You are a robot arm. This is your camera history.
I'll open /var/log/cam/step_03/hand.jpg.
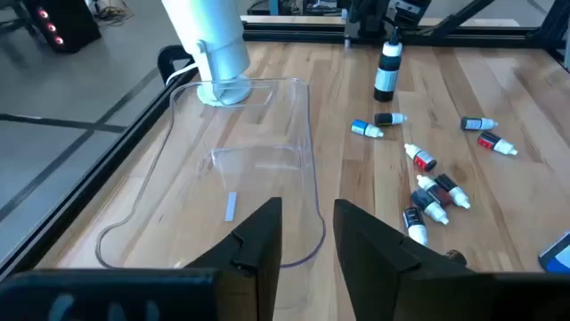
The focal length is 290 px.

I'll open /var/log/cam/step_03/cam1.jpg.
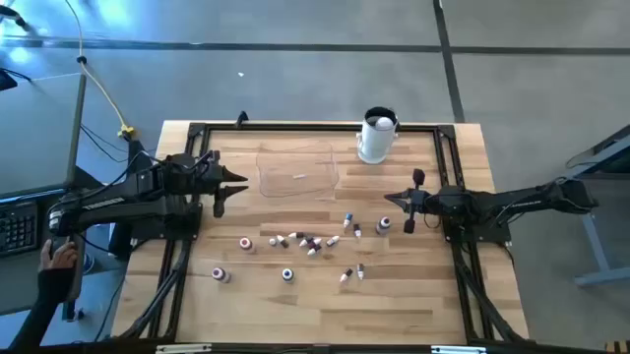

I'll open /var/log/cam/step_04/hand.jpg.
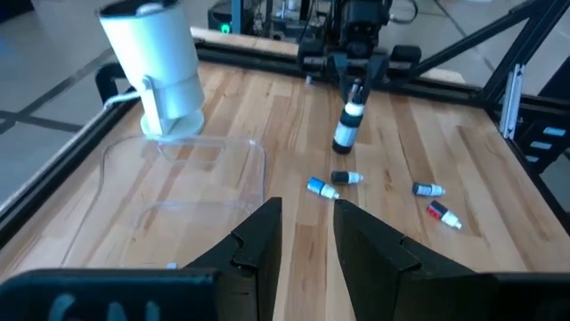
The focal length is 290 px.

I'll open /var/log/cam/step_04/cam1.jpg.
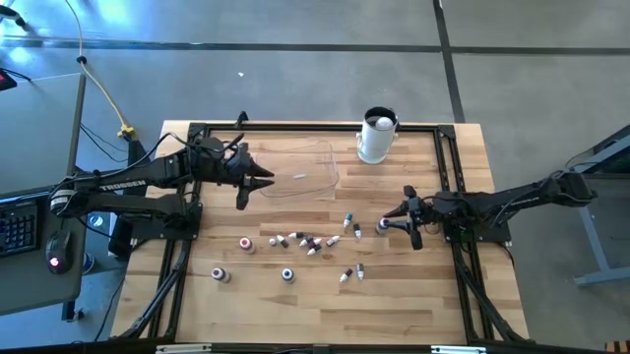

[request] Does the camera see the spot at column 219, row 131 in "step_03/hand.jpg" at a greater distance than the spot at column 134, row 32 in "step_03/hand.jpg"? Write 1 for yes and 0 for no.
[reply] 0
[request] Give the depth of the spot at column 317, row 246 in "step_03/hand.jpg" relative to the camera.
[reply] 31.7 centimetres
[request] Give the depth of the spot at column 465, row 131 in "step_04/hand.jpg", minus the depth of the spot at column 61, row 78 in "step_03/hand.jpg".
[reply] -191.1 centimetres
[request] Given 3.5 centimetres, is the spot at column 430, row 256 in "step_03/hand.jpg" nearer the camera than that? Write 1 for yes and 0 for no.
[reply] 0
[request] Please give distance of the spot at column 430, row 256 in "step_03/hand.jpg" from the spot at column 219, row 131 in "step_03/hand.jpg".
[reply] 44.0 centimetres
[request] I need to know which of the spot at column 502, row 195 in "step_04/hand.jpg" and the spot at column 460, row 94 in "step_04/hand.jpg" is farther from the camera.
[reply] the spot at column 460, row 94 in "step_04/hand.jpg"
